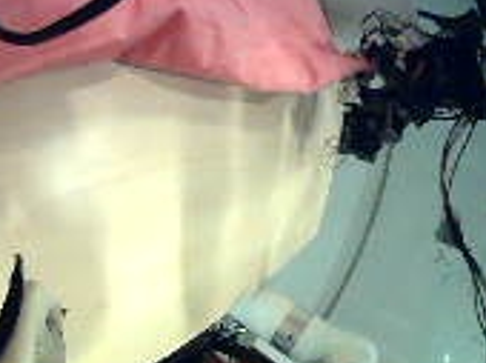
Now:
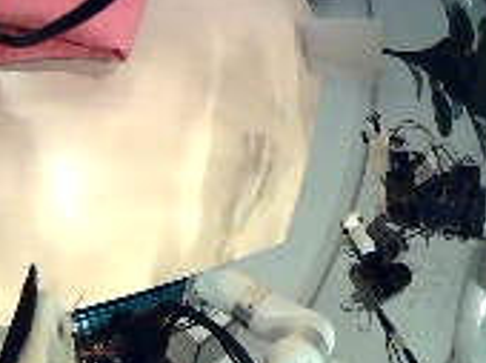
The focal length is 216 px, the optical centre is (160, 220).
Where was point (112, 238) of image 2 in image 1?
[130, 332]
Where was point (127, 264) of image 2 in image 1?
[152, 343]
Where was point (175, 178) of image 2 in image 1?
[196, 242]
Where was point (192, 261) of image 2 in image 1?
[225, 305]
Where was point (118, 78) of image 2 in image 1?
[78, 147]
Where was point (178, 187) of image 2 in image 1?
[201, 249]
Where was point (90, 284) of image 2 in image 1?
out of view
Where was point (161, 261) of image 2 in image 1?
[190, 323]
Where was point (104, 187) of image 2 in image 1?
[104, 295]
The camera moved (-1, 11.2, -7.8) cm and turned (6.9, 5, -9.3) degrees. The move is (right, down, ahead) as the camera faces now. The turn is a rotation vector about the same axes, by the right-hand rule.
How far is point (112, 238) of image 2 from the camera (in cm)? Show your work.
Match in image 1: (130, 332)
Lens distortion: too large to triangulate
Depth by eye ~ 27.1 cm
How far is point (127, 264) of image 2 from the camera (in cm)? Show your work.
Match in image 1: (152, 343)
Lens distortion: too large to triangulate
Depth by eye ~ 30.0 cm
